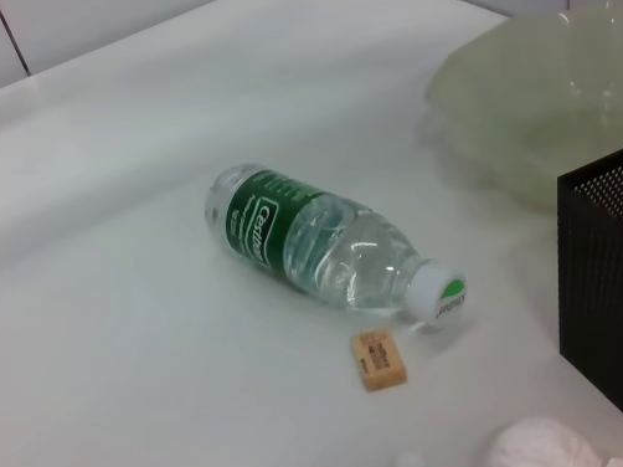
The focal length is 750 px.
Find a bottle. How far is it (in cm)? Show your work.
Location: (317, 239)
Opposite edges: (312, 295), (358, 203)
Size in the image = sqrt((358 - 312)^2 + (295 - 203)^2) = 103 px
True size: about 6.0 cm
Depth = focal length * true size / size in the image = 750 * 6.0 / 103 = 43.7 cm
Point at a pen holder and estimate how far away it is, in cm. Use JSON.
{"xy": [601, 195], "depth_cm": 33.8}
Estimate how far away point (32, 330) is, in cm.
50.2
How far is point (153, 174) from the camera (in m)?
0.629
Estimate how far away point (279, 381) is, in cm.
41.6
